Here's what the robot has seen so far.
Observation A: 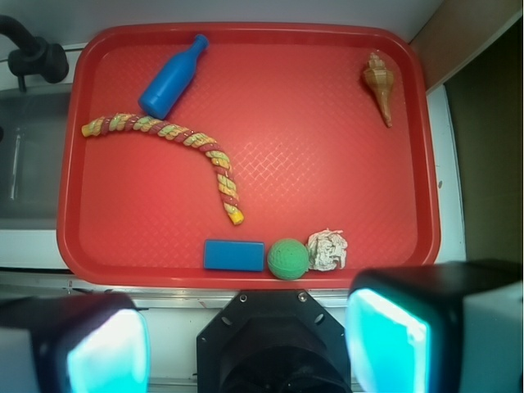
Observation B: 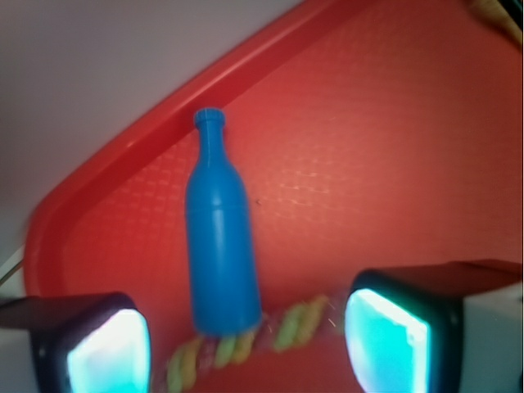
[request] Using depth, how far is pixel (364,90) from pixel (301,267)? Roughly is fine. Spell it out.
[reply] Thirteen centimetres.
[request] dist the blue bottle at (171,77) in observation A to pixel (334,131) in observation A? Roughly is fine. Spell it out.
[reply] Twenty-one centimetres.
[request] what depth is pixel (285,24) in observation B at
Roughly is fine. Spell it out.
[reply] Eighteen centimetres.
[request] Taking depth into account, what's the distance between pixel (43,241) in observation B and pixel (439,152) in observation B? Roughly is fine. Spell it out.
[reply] Twenty-eight centimetres.
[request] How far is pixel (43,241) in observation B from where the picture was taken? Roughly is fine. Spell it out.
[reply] Eighteen centimetres.
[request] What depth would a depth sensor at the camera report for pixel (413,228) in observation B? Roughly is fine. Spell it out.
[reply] Seventeen centimetres.
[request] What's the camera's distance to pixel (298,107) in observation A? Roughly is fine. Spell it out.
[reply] Thirty-four centimetres.
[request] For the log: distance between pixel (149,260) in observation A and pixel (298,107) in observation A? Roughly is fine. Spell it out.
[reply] Twenty-six centimetres.
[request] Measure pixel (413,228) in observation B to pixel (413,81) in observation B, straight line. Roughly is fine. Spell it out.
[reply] Ten centimetres.
